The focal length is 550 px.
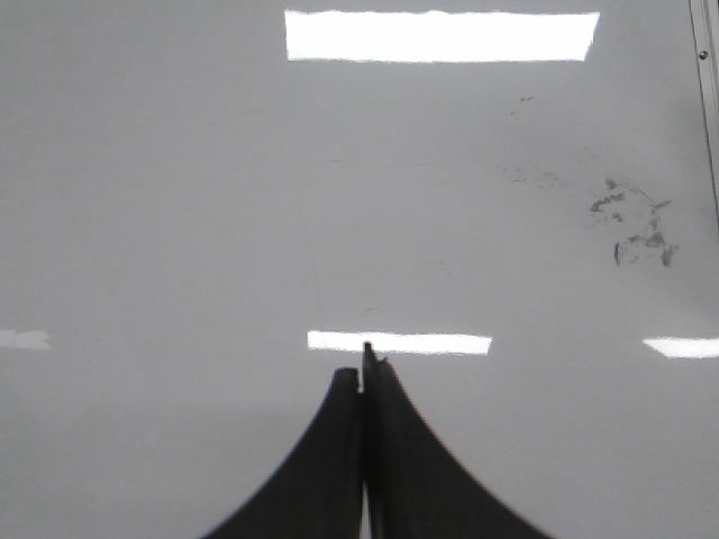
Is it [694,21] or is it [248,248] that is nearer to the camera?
[248,248]

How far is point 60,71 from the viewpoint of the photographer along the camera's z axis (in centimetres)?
38.1

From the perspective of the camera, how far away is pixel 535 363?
0.344 m

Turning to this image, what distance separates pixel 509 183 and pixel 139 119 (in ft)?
0.826

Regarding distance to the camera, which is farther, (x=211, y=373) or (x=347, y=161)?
(x=347, y=161)

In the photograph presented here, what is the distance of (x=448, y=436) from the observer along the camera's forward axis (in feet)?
1.098

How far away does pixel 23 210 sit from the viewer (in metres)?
0.362

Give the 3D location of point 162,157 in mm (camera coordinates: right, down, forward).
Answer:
(-129, -66, 370)

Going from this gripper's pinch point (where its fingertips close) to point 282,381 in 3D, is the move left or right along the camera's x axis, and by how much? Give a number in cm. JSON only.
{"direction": "left", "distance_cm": 4.8}

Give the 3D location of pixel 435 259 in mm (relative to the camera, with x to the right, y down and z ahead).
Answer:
(51, 2, 357)

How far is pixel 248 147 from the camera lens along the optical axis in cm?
37.2

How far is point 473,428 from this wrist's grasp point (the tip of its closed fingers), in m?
0.240

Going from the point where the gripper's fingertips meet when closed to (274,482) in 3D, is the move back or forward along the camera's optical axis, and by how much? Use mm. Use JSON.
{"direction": "back", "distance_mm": 43}

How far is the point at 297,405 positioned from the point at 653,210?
0.262m

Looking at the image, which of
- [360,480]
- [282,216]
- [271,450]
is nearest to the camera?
[360,480]

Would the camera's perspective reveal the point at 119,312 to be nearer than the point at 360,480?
No

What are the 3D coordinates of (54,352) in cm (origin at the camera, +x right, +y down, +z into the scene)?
(-18.6, 5.9, 34.4)

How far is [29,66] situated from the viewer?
0.382 metres

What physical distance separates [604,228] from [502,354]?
10.7cm

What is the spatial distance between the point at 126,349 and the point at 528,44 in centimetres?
33.7

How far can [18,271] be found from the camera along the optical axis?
0.355m

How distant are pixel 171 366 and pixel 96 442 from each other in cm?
6.1

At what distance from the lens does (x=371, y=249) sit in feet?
1.177

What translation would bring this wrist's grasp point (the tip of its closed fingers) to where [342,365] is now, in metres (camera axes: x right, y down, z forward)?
(-0.012, 0.036, 0.226)

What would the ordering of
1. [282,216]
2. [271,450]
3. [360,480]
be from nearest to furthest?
1. [360,480]
2. [271,450]
3. [282,216]

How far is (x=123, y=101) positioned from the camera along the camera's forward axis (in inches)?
14.87

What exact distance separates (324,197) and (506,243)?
4.83 inches
